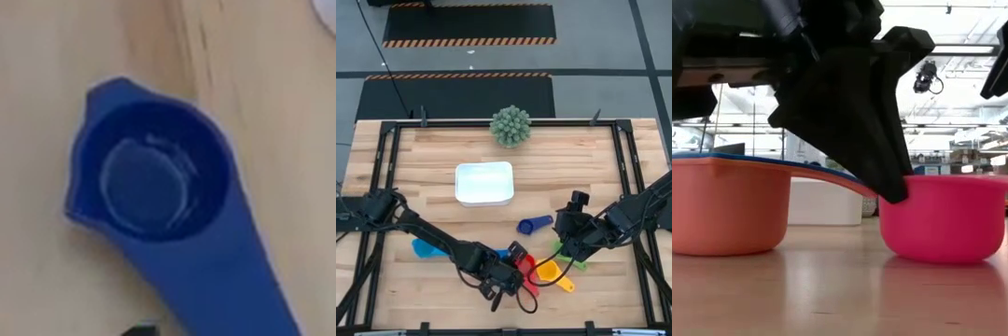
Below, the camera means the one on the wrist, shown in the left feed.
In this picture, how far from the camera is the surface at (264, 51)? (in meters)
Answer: 0.302 meters
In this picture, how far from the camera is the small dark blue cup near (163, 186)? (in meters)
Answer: 0.262 meters
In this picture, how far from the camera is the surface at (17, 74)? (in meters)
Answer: 0.279 meters
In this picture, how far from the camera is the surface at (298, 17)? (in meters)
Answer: 0.312 meters
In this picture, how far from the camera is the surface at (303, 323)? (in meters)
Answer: 0.262 meters
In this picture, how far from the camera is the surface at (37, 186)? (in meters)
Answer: 0.263 meters
